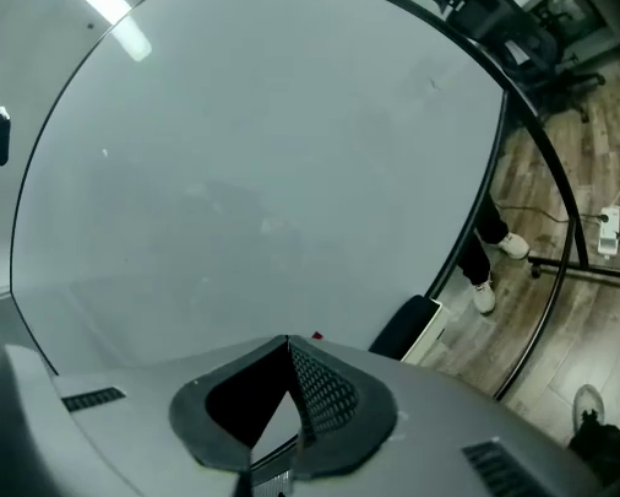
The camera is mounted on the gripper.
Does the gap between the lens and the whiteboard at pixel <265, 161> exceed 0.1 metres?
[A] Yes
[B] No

A

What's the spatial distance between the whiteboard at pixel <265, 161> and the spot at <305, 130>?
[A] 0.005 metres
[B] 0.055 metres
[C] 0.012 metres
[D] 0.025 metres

B

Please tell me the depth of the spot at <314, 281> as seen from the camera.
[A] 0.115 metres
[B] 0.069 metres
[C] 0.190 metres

C

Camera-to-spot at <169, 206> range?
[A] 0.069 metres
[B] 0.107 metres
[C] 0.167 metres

C

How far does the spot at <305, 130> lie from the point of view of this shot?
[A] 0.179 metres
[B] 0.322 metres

A

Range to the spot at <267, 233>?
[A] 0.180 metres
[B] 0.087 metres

A

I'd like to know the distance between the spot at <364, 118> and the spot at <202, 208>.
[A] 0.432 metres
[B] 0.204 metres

B

